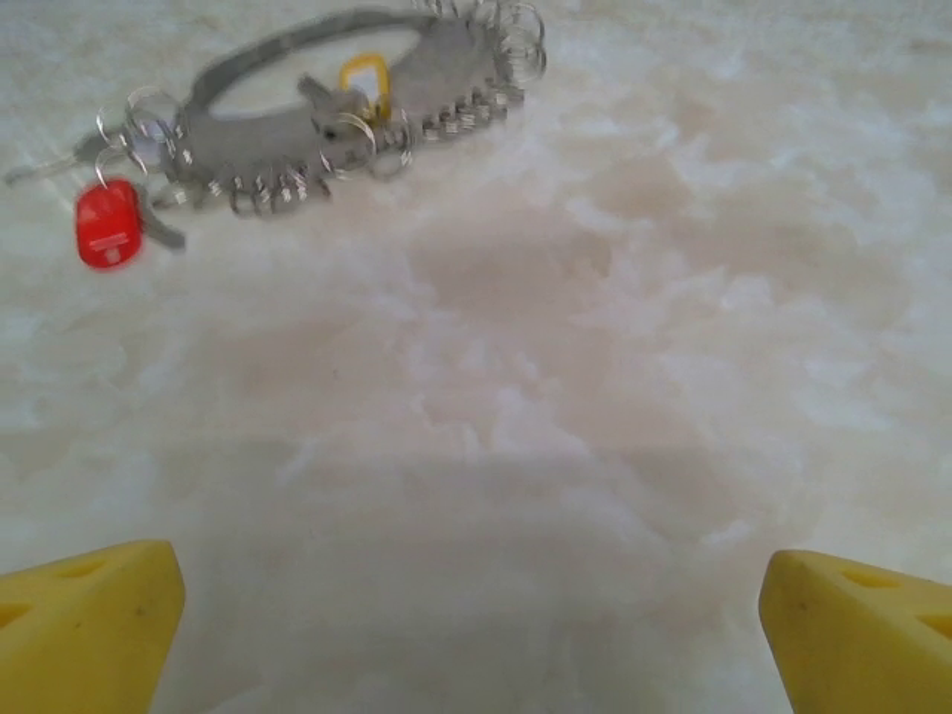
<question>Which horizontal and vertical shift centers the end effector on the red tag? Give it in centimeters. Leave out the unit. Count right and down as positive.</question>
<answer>-13.7, -2.8</answer>
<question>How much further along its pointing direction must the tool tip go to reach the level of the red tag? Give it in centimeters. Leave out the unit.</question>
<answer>15.2</answer>
